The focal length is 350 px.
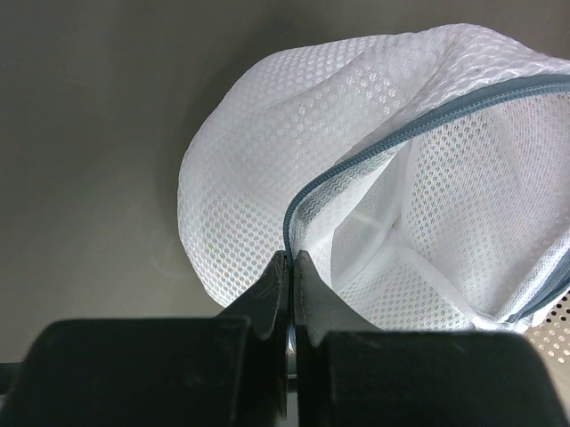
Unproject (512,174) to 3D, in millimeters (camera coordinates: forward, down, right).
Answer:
(164, -19, 106)

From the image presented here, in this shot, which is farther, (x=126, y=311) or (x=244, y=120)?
(x=126, y=311)

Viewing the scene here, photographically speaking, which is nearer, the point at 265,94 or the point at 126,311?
the point at 265,94

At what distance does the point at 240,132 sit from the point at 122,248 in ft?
0.303

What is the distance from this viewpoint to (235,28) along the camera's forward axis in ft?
0.540

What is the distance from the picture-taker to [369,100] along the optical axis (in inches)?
4.95

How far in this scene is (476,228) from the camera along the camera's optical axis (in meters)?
0.178

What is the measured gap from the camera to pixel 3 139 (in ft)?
0.451

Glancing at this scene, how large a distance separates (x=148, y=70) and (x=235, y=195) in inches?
2.70

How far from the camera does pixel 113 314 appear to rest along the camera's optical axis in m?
0.194

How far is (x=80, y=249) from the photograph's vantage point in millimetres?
170

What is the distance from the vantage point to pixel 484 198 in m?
0.175

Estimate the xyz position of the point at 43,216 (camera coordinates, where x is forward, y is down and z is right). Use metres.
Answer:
(0.156, 0.001, -0.112)

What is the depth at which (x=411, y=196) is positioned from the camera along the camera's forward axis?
0.621 feet

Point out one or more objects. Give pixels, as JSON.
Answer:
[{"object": "blue-grey zipper band", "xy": [374, 142]}]

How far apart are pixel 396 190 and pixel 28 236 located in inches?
7.20

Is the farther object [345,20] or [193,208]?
[345,20]

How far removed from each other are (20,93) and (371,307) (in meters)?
0.187
